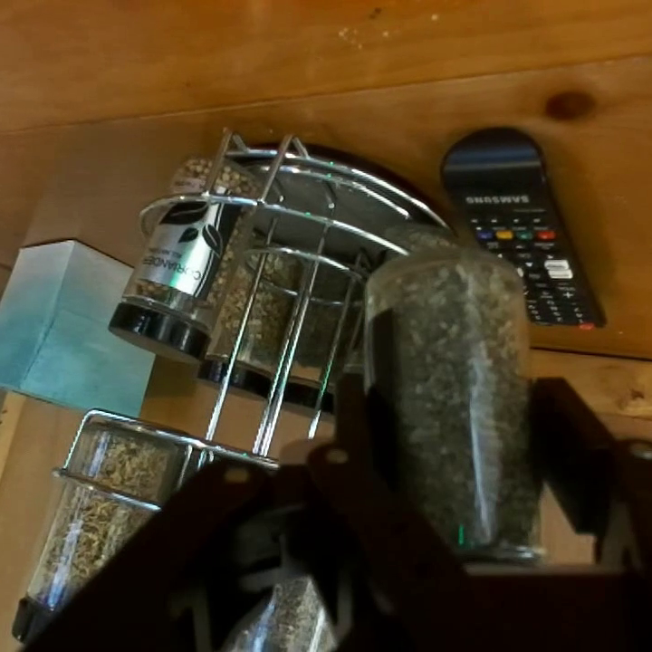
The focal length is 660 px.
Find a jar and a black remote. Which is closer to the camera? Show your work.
Jar: pixel (444, 292), depth ≈ 16.1 cm
Black remote: pixel (496, 184), depth ≈ 26.0 cm
Depths: 16.1 < 26.0
Closer: jar
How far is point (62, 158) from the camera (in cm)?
38.0
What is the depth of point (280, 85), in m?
0.262
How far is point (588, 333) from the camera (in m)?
0.442
